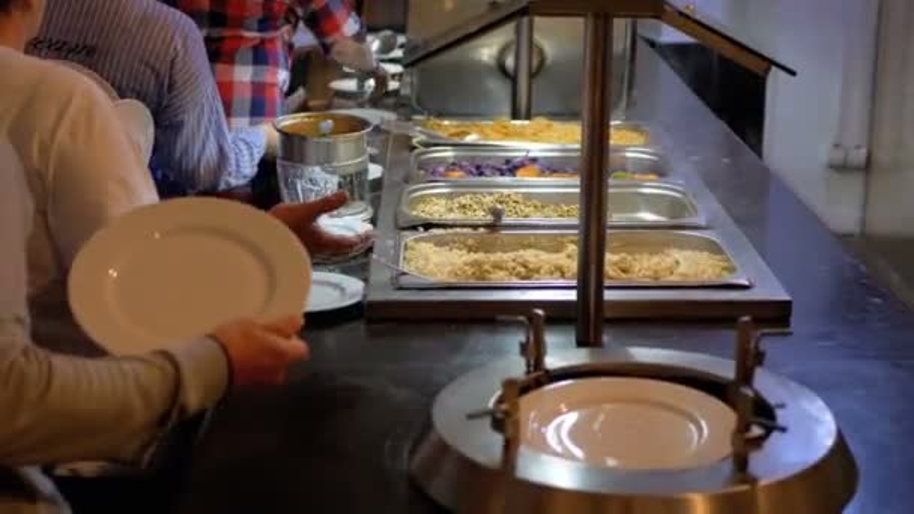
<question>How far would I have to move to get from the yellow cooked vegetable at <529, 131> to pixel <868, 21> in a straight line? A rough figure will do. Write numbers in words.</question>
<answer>one hundred fifty-two centimetres</answer>
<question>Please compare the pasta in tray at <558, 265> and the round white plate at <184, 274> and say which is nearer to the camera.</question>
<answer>the round white plate</answer>
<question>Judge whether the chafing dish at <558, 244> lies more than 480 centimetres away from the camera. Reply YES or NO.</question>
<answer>NO</answer>
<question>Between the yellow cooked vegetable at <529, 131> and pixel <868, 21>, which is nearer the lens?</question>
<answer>the yellow cooked vegetable at <529, 131></answer>
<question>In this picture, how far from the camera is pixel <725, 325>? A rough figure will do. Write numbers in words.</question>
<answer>two hundred seventy-eight centimetres</answer>
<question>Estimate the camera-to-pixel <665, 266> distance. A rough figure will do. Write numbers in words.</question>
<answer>two hundred ninety-seven centimetres</answer>
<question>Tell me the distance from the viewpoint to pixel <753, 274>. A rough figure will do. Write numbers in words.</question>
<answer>two hundred ninety centimetres</answer>
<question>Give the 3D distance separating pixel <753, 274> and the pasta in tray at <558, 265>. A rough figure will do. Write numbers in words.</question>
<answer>twenty-nine centimetres</answer>
